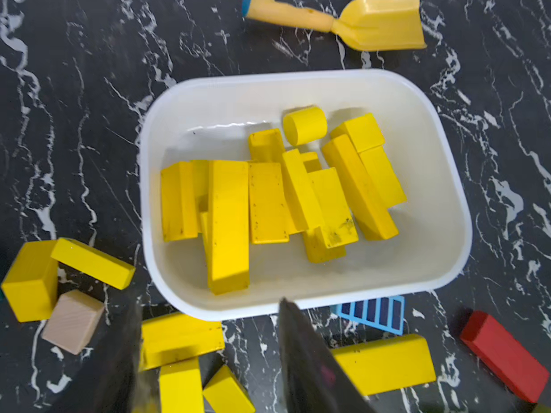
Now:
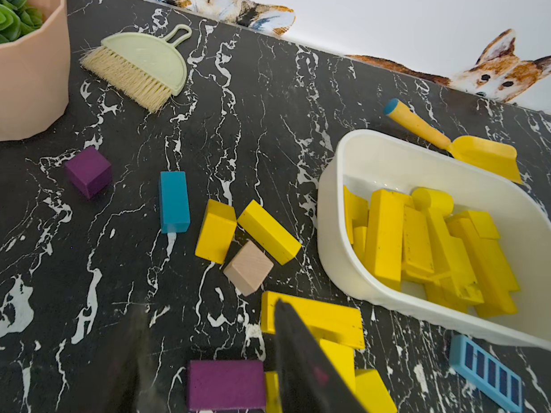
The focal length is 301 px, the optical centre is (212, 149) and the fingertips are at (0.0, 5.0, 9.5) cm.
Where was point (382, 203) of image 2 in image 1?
[216, 181]
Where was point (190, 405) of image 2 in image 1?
out of view
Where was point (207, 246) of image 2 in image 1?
[26, 310]
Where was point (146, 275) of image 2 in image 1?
out of view
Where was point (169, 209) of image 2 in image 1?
out of view
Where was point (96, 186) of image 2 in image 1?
out of view
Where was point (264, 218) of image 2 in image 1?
[80, 254]
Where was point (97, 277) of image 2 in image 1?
out of view
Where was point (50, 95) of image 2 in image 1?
out of view
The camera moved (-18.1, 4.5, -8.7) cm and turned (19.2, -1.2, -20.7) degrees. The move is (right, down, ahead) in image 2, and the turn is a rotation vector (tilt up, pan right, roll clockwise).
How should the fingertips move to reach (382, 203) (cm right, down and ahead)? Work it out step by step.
Same point in image 1: (216, 181)
Lens distortion: small
Corrected for the turn = (216, 181) rotated by (-19.2, 1.2, 20.7) degrees = (191, 289)
Disparity in x = 191 - 382 = -191 px
Pixels from centre = 191 - 212 = -21 px
Depth = (focal length * move right - pixels from centre * move ahead) / disparity = (301 * (-18.1) - (-21) * (-8.7)) / (-191) = (-5448.1 - 182.7) / (-191) = -5630.8 / (-191) = 29.5 cm
Right of the camera ≈ 16.7 cm
Down from the camera ≈ 5.0 cm
Offset = (right, down, depth) - fingertips = (16.7, 5.0, 29.5) - (0.0, 5.0, 9.5) = (16.7, 0.0, 20.0) cm
Between the fingers? no
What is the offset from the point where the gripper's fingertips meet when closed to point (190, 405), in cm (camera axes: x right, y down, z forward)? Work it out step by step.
Same point in image 1: out of view, so can't triangulate
Depth by eye ≈ 21.5 cm
Right of the camera ≈ -1.5 cm
Down from the camera ≈ 17.2 cm
Offset = (right, down, depth) - fingertips = (-1.5, 17.2, 21.5) - (0.0, 5.0, 9.5) = (-1.5, 12.2, 12.0) cm
Between the fingers? no
